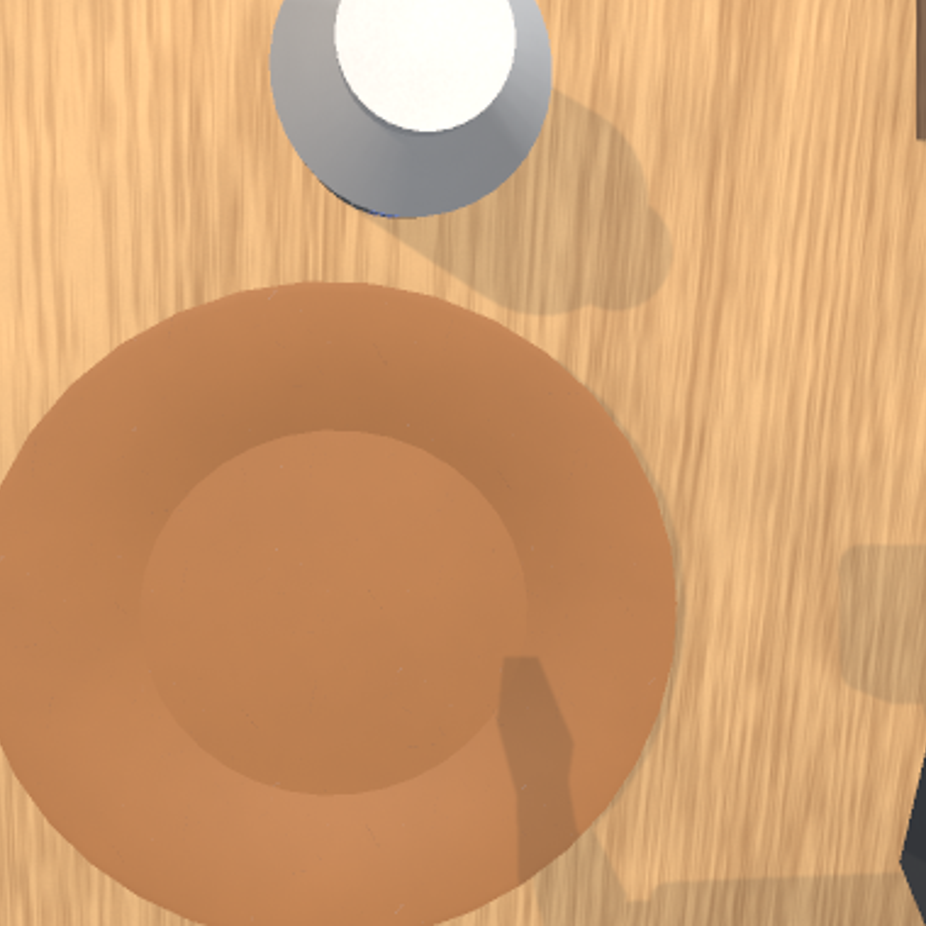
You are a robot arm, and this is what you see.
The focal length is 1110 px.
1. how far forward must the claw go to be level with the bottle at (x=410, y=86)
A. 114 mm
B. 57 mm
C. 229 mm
A. 114 mm
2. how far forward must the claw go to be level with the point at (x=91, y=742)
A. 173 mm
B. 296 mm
A. 173 mm
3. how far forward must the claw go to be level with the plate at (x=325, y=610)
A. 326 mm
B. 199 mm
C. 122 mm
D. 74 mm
B. 199 mm
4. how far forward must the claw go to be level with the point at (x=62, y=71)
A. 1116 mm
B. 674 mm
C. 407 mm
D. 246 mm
D. 246 mm
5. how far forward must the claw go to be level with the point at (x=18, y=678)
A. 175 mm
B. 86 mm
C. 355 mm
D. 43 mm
A. 175 mm
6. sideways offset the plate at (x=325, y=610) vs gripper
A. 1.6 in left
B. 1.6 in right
A. 1.6 in left
